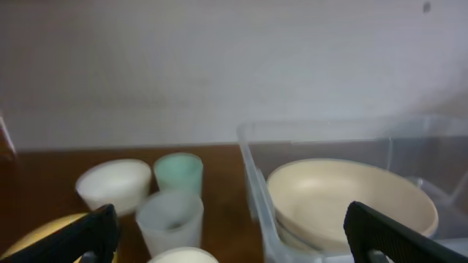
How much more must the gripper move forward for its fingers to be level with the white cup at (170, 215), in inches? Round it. 7 in.
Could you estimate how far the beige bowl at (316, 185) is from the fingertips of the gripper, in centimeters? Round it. 34 cm.
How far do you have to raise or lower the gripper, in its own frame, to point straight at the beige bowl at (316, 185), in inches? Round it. 7 in down.
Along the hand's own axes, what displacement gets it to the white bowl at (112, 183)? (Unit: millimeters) 236 mm to the left / 218 mm down / 294 mm forward.
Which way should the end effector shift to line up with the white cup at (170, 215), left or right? Left.
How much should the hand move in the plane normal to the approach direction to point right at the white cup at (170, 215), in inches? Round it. 3 in to the left / 7 in down.
